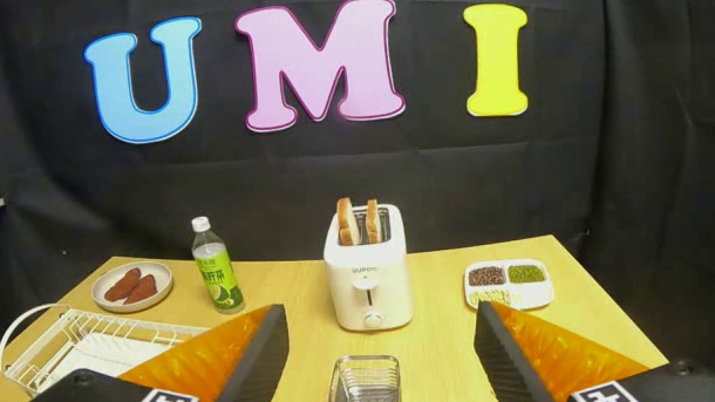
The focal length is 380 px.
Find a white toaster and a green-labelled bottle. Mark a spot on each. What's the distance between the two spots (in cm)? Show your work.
White toaster: at (366, 266), depth ~ 52.1 cm
Green-labelled bottle: at (210, 252), depth ~ 58.3 cm
Offset across the image ~ 26.8 cm
Depth offset = 58.3 - 52.1 = 6.2 cm
Straight-line distance = sqrt(offset across the image**2 + depth offset**2) = sqrt(26.8**2 + 6.2**2) = 27.5 cm
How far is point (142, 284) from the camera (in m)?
0.662
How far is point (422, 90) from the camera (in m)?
0.832
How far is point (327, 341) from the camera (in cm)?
54.5
